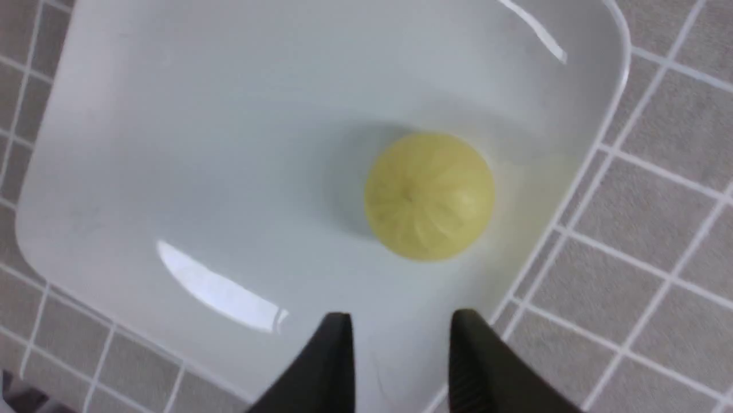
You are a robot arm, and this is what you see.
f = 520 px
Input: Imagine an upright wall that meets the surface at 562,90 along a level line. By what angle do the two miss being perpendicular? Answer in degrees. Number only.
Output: 28
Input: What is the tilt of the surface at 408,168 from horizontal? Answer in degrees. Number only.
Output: 28
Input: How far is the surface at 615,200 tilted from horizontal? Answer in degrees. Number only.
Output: 0
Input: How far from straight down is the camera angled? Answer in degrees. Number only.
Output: 18
